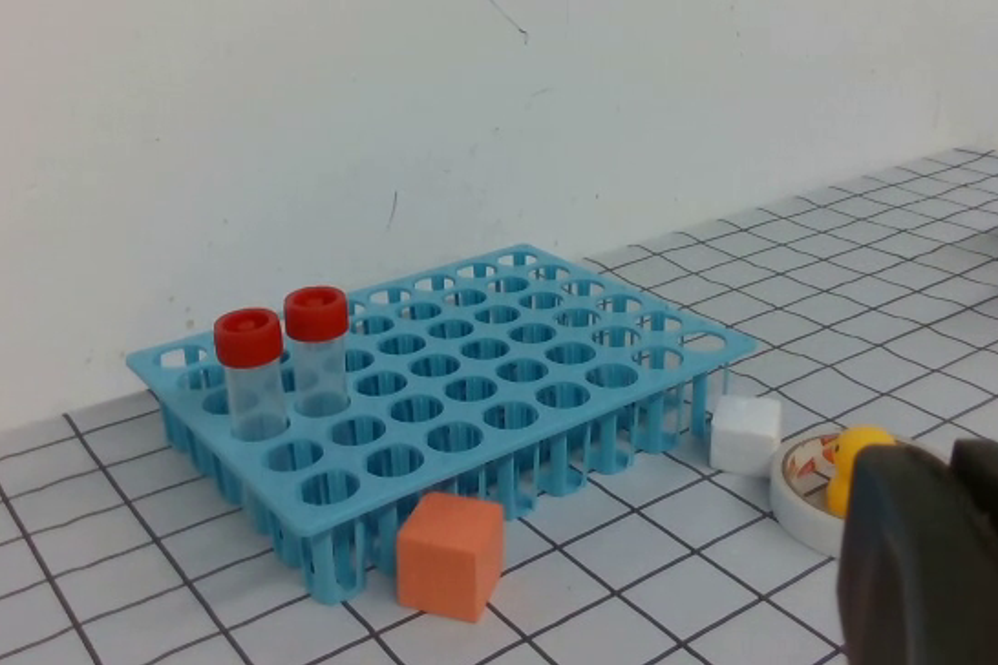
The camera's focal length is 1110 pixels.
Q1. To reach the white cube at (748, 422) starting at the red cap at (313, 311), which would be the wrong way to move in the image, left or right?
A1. Left

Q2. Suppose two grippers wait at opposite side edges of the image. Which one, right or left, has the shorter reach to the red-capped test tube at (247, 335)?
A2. Left

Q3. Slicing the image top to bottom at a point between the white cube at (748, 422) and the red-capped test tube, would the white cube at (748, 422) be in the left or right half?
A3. Right

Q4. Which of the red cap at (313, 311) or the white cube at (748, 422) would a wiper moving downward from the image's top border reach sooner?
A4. The red cap

